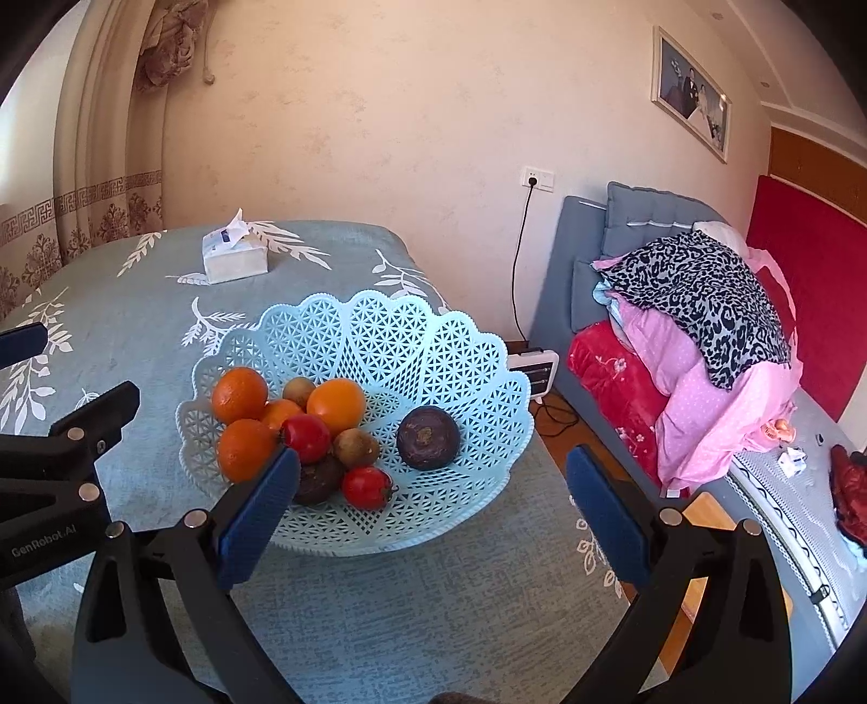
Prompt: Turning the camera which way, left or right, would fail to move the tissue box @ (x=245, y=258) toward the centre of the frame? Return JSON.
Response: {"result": "right"}

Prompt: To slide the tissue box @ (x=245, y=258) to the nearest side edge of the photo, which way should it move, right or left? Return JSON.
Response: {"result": "left"}

